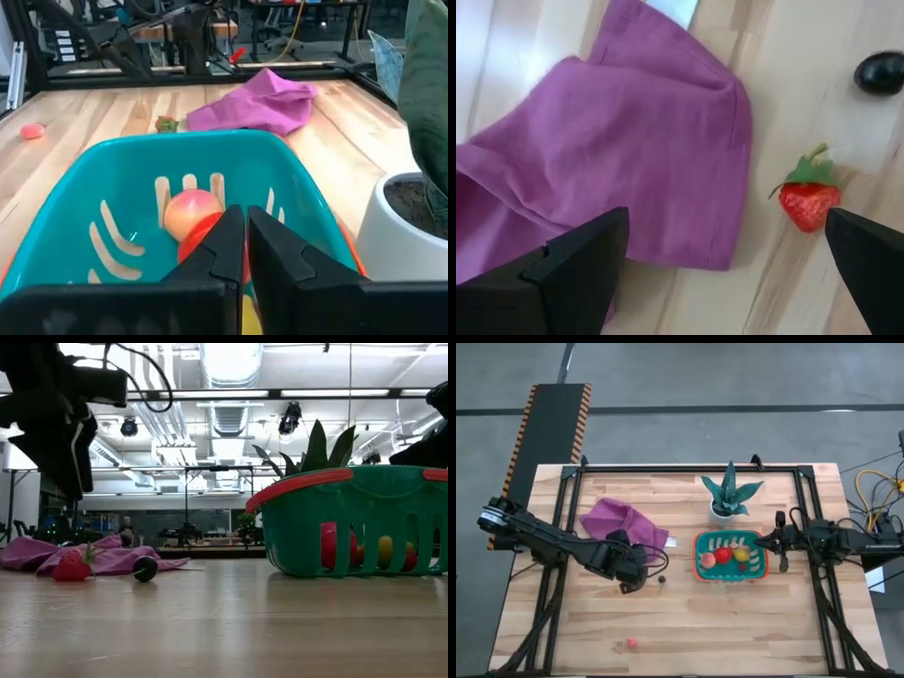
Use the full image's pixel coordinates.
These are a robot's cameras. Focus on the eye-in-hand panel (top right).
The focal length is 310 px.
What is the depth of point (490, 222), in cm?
22.7
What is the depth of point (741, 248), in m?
0.210
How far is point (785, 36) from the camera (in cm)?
20.3
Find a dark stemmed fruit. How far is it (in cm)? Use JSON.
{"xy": [881, 72], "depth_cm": 17.0}
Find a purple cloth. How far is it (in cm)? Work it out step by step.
Pixel: (584, 155)
Edge pixels: (465, 141), (752, 127)
Size in pixels = sqrt((752 - 465)^2 + (141 - 127)^2) = 287 px
True size ≈ 20.8 cm
Distance = focal length * true size / size in pixels = 310 * 20.8 / 287 = 22.5 cm
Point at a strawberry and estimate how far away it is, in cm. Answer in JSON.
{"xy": [810, 199], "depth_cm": 17.5}
